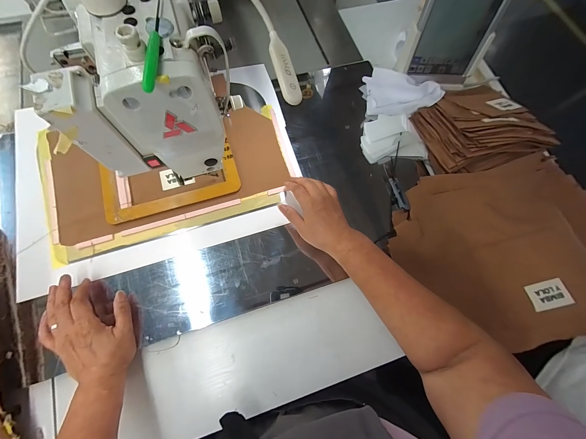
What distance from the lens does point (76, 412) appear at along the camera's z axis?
0.310 meters

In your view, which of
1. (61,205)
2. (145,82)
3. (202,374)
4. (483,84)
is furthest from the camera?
(483,84)

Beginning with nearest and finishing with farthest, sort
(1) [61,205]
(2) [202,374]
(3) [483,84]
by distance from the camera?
(2) [202,374] < (1) [61,205] < (3) [483,84]

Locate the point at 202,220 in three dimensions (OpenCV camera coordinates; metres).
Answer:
(-0.165, 0.001, 0.453)

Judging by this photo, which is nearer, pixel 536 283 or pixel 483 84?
pixel 536 283

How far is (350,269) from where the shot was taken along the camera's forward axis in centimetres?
36.8

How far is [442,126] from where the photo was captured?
47.8 cm

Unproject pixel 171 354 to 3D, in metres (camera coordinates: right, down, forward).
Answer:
(-0.196, 0.220, 0.405)

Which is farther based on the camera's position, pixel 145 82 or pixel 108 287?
pixel 108 287

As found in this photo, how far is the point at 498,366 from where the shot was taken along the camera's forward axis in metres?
0.256

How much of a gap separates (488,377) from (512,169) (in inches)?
16.21

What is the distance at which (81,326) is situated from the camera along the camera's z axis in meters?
0.348

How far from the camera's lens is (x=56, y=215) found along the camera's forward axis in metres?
0.432

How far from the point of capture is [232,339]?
41.5cm

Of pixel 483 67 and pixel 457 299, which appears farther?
pixel 483 67

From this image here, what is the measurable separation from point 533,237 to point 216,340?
1.881 ft

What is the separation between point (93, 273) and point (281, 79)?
424mm

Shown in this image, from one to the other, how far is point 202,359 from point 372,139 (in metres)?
0.512

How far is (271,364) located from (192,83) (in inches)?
16.16

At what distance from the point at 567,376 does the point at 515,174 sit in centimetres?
33.9

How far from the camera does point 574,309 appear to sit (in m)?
0.418

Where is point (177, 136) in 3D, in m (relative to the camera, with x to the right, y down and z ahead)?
(-0.132, -0.095, 0.285)

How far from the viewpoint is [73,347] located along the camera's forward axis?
1.120 feet
